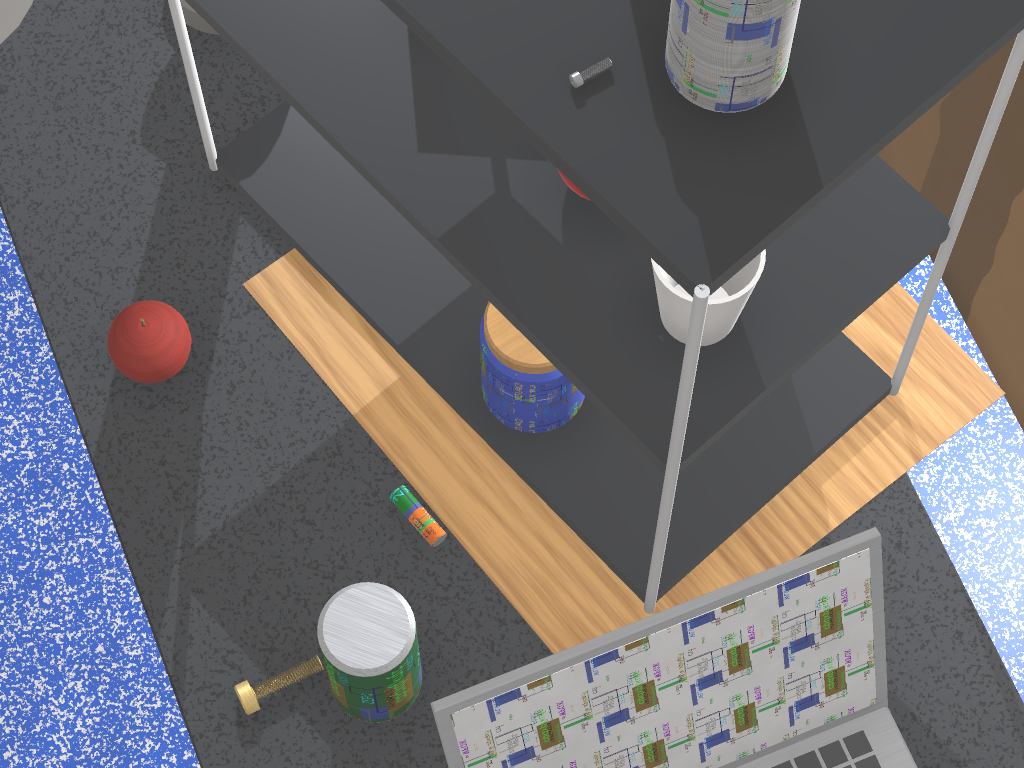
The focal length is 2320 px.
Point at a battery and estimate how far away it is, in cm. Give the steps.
Location: (418, 516)
Edges: (395, 490), (441, 542)
Span in pixels = √((441 − 395)² + (542 − 490)²) = 69 px
Physical span ≈ 5.2 cm
Depth = focal length × physical span ÷ span in pixels = 2320 × 5.2 ÷ 69 = 174.8 cm
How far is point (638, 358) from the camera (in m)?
1.465
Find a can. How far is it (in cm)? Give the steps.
Location: (370, 651)
Edges: (324, 664), (417, 640)
Span in pixels = √((417 − 324)² + (664 − 640)²) = 96 px
Physical span ≈ 6.4 cm
Depth = focal length × physical span ÷ span in pixels = 2320 × 6.4 ÷ 96 = 154.7 cm
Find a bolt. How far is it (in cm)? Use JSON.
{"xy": [262, 690], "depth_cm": 164.3}
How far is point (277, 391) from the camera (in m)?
1.753
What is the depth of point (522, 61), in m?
1.258
